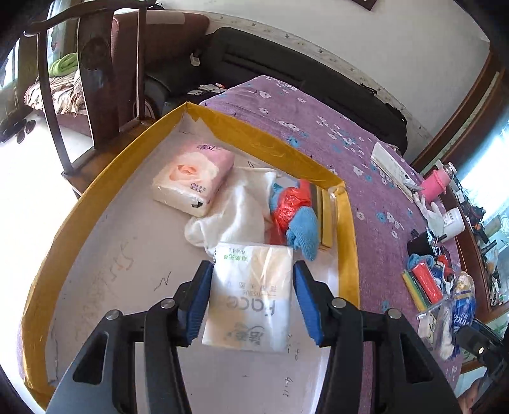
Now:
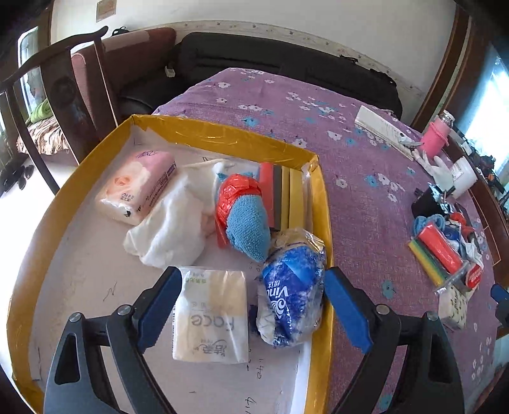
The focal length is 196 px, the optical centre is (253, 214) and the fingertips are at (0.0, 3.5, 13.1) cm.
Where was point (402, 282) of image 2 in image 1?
[395, 304]
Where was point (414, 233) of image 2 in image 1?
[407, 267]
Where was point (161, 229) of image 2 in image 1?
[233, 224]
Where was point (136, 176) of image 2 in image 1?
[204, 168]
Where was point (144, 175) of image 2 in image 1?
[212, 169]
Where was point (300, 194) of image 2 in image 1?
[329, 212]
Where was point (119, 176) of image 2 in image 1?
[182, 164]
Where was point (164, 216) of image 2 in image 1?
[235, 212]
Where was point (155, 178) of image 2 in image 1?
[221, 174]
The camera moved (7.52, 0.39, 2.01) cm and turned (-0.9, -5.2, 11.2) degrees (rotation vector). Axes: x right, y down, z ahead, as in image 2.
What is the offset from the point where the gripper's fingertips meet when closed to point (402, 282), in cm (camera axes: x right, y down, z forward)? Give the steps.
Match in image 1: (395, 304)
Lens distortion: too large to triangulate
Depth ≈ 17.3 cm
Right of the camera ≈ 17.7 cm
Down from the camera ≈ 8.1 cm
From the fingertips = (right, down, depth) - fingertips = (17.7, 8.1, 17.3) - (0.0, 3.5, 13.1) = (17.7, 4.6, 4.2) cm
Between the fingers? no
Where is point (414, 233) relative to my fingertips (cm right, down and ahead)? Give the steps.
Match in image 1: (407, 267)
Lens distortion: too large to triangulate
Depth ≈ 21.6 cm
Right of the camera ≈ 23.9 cm
Down from the camera ≈ 2.9 cm
From the fingertips = (right, down, depth) - fingertips = (23.9, 2.9, 21.6) - (0.0, 3.5, 13.1) = (23.9, -0.6, 8.5) cm
Between the fingers? no
